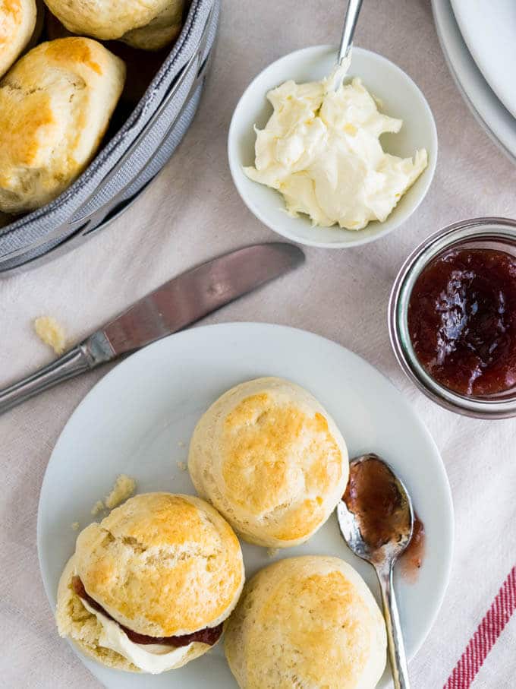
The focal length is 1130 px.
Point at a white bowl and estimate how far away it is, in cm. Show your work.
Pixel: (396, 144)
Endpoints: (234, 181), (425, 100)
Size in pixels = sqrt((425 - 234)^2 + (181 - 100)^2) = 207 px
Actual size ≈ 8.4 cm
Depth = focal length * actual size / size in pixels = 1130 * 8.4 / 207 = 45.9 cm
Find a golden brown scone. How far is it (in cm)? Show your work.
Pixel: (270, 461)
Endpoints: (232, 388), (308, 537)
Size in pixels = sqrt((308 - 232)^2 + (537 - 388)^2) = 167 px
Actual size ≈ 6.5 cm
Depth = focal length * actual size / size in pixels = 1130 * 6.5 / 167 = 44.0 cm
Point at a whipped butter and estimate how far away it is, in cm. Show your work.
Pixel: (332, 153)
Endpoints: (267, 97), (398, 200)
Size in pixels = sqrt((398 - 267)^2 + (200 - 97)^2) = 167 px
Actual size ≈ 6.6 cm
Depth = focal length * actual size / size in pixels = 1130 * 6.6 / 167 = 44.7 cm
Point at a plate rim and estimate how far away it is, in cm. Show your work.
Pixel: (300, 333)
Endpoints: (64, 430), (449, 485)
Size in pixels = sqrt((449 - 64)^2 + (485 - 430)^2) = 389 px
Actual size ≈ 16.0 cm
Depth = focal length * actual size / size in pixels = 1130 * 16.0 / 389 = 46.5 cm
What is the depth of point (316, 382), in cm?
47.3
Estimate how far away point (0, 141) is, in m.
0.41
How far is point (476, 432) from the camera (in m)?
0.49
